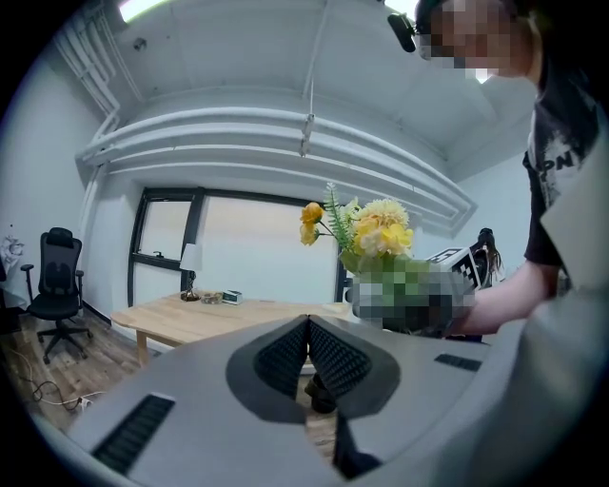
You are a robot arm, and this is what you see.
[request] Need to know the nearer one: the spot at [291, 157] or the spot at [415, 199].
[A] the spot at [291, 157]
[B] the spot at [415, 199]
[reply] A
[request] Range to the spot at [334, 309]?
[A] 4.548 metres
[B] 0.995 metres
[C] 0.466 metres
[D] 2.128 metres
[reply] B
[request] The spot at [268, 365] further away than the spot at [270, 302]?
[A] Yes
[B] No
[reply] B
